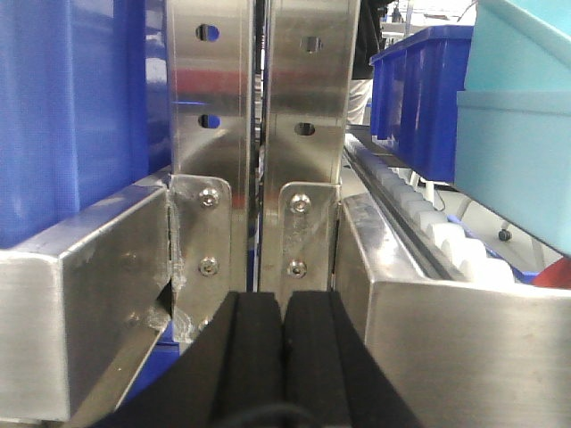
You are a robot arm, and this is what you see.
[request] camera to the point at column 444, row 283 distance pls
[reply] Around 154 millimeters
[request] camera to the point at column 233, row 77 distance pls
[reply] Around 248 millimeters
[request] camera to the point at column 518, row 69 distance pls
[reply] Around 330 millimeters
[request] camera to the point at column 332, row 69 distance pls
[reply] Around 250 millimeters
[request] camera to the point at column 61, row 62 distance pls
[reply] Around 200 millimeters
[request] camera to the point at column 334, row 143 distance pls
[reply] Around 263 millimeters
